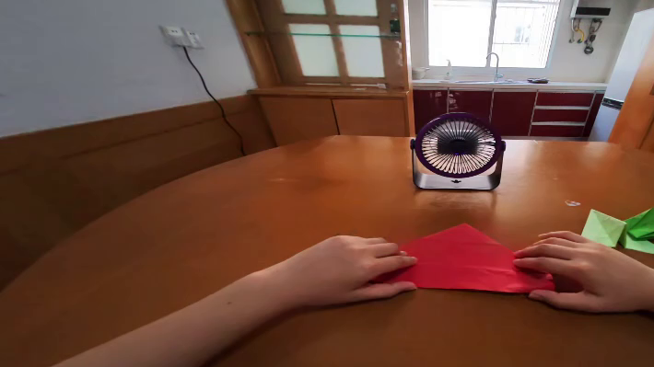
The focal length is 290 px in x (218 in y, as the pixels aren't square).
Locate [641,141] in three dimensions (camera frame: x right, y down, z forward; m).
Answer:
(1.761, -0.353, 1.189)

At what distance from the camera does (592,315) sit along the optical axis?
0.19 m

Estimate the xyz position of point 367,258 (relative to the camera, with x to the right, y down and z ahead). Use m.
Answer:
(0.035, 0.093, 0.280)

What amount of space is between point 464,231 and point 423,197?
141 mm

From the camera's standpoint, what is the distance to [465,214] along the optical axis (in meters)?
0.41

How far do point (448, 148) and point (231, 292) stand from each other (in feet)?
1.29

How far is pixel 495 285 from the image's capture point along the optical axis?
0.26 metres

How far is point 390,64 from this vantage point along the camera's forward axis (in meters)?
1.88

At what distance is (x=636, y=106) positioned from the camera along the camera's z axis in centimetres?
125.5

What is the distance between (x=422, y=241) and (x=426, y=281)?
0.273ft

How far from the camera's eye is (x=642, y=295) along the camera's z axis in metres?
0.17

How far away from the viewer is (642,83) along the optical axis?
1.22 metres

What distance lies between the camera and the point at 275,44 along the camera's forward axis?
2081 millimetres

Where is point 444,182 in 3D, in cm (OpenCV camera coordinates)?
(21.0, -0.5, 52.4)

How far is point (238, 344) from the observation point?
27.1 centimetres
